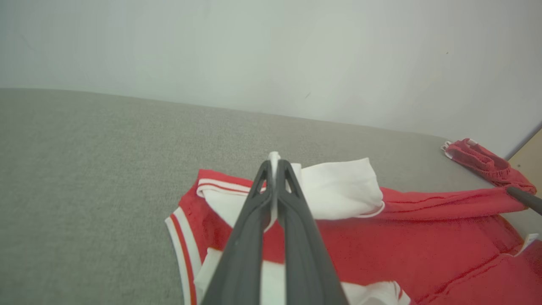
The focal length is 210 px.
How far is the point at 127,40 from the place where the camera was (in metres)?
0.386

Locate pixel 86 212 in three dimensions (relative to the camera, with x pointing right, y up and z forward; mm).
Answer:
(-142, -40, 150)

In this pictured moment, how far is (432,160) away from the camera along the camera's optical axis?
388 mm

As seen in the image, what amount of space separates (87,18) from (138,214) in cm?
42.6

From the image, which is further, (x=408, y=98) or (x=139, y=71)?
(x=408, y=98)

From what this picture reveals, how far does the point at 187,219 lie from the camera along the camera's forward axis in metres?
0.166

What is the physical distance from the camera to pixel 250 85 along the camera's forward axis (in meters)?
0.506

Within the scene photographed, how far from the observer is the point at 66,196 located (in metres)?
0.156

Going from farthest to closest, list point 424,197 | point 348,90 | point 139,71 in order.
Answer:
point 348,90
point 139,71
point 424,197

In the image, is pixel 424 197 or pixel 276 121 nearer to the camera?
pixel 424 197

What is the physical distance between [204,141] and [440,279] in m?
0.287

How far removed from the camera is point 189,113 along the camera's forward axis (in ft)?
1.034

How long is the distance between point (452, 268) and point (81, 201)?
0.345m

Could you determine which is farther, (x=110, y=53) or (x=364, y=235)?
(x=110, y=53)

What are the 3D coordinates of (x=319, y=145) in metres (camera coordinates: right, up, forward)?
(0.076, 0.026, 0.327)

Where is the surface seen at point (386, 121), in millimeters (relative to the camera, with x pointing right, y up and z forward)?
(389, 134, 683)

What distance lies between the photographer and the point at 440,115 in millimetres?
716

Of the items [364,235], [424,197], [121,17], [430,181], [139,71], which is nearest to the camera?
[364,235]

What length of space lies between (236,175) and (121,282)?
12.8cm

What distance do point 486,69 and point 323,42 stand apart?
0.605m

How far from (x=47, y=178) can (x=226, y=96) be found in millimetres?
396

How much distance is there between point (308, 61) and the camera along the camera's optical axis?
50.2cm

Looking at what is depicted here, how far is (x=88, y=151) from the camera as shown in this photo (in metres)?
0.197
